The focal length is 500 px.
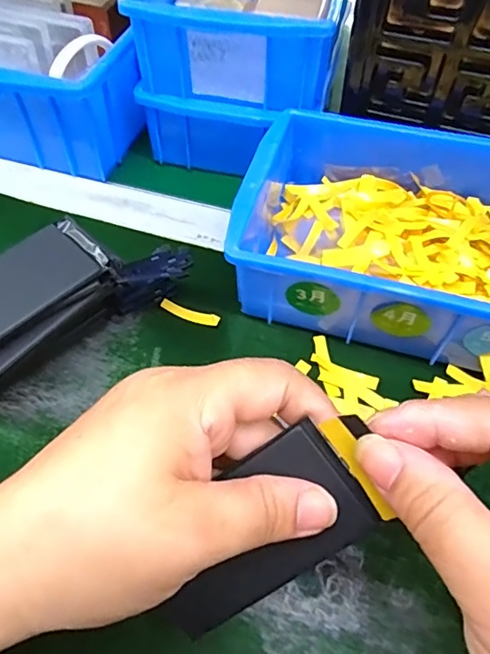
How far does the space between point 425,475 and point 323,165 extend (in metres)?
0.252

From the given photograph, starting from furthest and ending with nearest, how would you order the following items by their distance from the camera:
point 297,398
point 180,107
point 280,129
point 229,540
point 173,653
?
1. point 180,107
2. point 280,129
3. point 173,653
4. point 297,398
5. point 229,540

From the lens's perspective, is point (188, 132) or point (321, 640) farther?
point (188, 132)

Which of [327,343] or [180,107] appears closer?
[327,343]

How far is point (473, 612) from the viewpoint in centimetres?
12.8

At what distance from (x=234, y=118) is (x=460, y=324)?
0.655 ft

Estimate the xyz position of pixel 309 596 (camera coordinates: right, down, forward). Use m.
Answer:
(0.027, 0.116, 0.226)

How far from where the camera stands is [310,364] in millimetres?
289

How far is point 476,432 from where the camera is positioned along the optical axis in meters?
0.147

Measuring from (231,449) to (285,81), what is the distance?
0.240 m

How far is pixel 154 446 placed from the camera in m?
0.141

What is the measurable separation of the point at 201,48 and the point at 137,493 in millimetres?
279

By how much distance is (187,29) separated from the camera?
0.981 ft

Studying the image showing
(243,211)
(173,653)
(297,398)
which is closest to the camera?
(297,398)

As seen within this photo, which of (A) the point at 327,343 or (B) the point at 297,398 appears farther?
(A) the point at 327,343

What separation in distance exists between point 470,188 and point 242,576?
0.274m

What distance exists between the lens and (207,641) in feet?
0.706

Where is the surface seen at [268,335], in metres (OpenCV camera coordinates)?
(0.013, 0.005, 0.301)

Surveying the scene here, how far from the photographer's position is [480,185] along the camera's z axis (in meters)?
0.327

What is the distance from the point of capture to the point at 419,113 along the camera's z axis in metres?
0.317

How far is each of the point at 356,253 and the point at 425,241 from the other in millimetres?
41

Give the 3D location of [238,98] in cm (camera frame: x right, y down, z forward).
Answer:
(-0.4, -15.3, 33.1)

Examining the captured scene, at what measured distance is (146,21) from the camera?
29.9 centimetres
